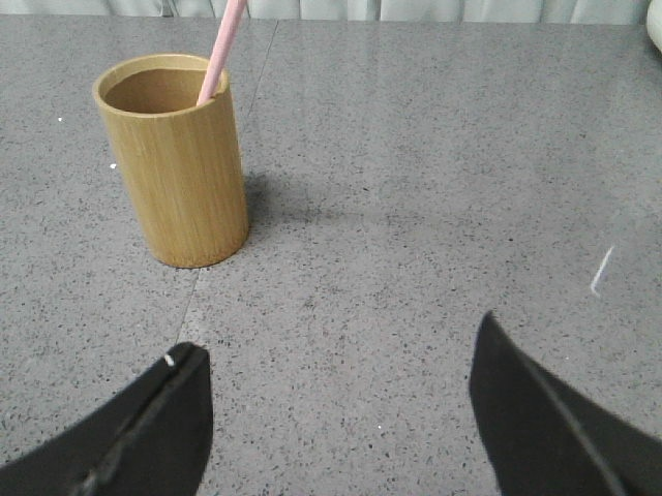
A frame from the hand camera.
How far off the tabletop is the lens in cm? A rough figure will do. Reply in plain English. It's 29 cm up.
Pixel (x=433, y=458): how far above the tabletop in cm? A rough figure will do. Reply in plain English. It's 0 cm up.
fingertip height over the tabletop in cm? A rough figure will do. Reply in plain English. The tips are 18 cm up.
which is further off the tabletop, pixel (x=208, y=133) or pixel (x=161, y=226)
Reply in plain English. It's pixel (x=208, y=133).
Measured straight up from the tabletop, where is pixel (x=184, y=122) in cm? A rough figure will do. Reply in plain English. It's 12 cm up.
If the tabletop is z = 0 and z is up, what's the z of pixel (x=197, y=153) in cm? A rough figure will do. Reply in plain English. It's 10 cm up.
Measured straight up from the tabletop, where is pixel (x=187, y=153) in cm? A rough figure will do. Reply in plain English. It's 10 cm up.
